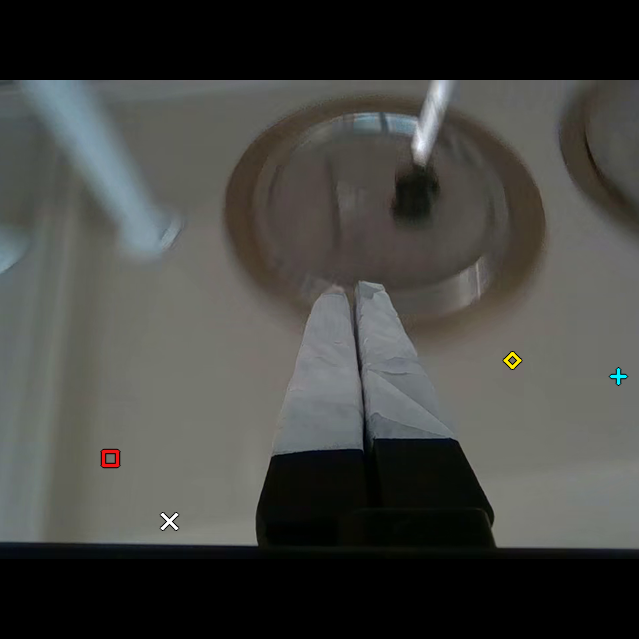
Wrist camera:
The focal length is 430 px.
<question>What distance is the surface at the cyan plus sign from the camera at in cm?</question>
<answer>36.5 centimetres</answer>
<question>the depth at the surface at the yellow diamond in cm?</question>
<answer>37.1 centimetres</answer>
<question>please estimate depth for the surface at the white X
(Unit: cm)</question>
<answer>31.4 centimetres</answer>
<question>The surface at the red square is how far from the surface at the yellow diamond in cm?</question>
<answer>34.0 centimetres</answer>
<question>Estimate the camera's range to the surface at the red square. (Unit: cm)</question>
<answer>33.5 centimetres</answer>
